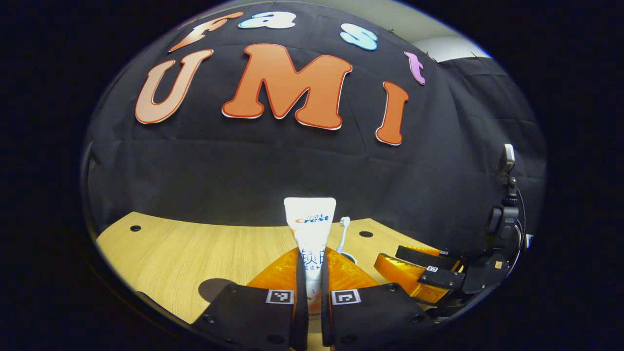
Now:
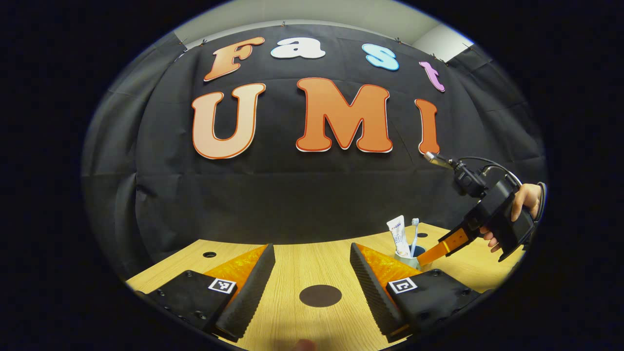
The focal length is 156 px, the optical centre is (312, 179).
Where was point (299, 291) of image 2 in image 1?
[200, 282]
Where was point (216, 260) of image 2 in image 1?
[138, 234]
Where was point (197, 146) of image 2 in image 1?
[137, 111]
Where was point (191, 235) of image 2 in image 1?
[124, 207]
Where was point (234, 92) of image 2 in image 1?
[183, 59]
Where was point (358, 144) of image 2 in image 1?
[296, 115]
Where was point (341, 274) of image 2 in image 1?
[253, 269]
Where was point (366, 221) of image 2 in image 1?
hidden
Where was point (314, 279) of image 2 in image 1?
[220, 270]
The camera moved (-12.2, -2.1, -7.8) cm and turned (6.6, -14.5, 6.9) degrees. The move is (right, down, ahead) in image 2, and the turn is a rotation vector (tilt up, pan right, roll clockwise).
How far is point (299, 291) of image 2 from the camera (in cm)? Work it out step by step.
Same point in image 1: (200, 282)
Lens distortion: too large to triangulate
Estimated depth ≈ 30.5 cm
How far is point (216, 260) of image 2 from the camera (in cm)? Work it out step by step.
Same point in image 1: (138, 234)
Lens distortion: too large to triangulate
Estimated depth ≈ 40.4 cm
